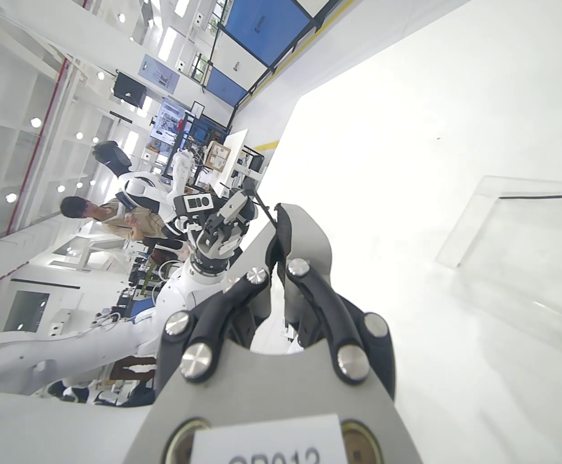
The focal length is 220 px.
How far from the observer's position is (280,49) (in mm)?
2871

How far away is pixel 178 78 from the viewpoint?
3.808m

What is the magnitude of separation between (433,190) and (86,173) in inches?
245.85

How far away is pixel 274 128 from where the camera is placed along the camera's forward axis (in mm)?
2605

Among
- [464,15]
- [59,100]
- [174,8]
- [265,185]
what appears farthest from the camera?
[174,8]

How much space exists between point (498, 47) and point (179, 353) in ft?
1.430

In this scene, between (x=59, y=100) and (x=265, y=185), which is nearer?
(x=265, y=185)

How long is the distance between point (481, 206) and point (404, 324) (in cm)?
15.2

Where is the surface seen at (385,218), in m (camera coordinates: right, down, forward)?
(0.156, -0.022, 0.298)

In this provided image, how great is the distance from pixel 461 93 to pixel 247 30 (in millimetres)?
3798

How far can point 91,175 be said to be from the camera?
445.5cm

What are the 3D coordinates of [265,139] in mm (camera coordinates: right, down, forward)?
(-196, -1318, 2775)

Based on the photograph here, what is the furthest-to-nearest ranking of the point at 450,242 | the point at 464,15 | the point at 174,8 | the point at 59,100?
the point at 174,8 → the point at 59,100 → the point at 464,15 → the point at 450,242

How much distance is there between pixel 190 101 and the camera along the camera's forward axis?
4041 mm

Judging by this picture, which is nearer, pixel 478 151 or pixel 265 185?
pixel 478 151

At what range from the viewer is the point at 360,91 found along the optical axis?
0.431 m

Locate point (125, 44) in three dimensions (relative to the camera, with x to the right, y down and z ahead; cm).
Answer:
(-246.5, -300.3, 304.5)

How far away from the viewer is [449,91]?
27.0 centimetres

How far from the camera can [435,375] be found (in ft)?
0.674

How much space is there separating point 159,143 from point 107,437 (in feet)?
16.663

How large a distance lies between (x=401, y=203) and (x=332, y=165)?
193 mm

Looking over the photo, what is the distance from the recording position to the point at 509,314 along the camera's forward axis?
17.7 cm

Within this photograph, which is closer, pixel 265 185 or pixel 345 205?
pixel 345 205
